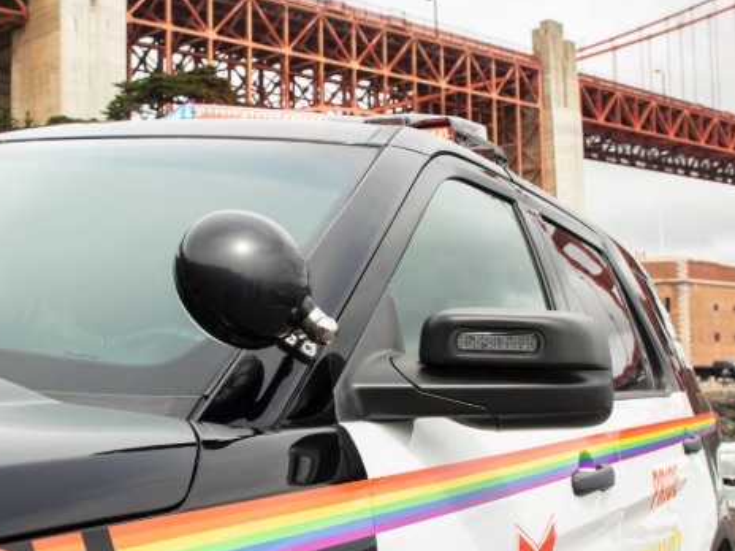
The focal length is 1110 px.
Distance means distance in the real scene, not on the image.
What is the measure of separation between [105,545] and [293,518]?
0.30 metres

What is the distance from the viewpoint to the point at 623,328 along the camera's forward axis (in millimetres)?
3230

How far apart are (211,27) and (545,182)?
20.2 metres

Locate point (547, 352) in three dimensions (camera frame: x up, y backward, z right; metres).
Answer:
(-0.11, -1.56, 0.25)

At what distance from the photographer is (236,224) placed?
4.18ft

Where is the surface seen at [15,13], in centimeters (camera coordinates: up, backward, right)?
(849, -3541, -1142)

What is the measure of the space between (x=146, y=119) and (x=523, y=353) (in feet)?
3.66

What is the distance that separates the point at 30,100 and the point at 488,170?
114 feet

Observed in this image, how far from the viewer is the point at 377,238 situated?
1726mm

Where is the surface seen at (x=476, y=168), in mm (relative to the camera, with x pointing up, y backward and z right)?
(224, -2334, 225)

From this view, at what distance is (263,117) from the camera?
2453 mm

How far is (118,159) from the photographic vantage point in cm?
204

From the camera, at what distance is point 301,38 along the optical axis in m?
46.7

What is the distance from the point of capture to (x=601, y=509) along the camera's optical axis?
232 centimetres

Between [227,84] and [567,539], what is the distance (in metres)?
32.7

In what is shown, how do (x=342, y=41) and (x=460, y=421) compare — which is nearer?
(x=460, y=421)

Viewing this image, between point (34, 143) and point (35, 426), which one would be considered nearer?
point (35, 426)

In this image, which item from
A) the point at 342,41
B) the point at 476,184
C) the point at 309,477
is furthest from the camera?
the point at 342,41

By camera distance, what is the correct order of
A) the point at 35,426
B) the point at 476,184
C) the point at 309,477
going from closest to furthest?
the point at 35,426 < the point at 309,477 < the point at 476,184

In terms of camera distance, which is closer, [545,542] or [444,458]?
[444,458]

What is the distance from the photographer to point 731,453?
38221mm

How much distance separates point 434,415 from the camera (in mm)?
1602

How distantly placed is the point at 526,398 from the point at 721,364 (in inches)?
2645
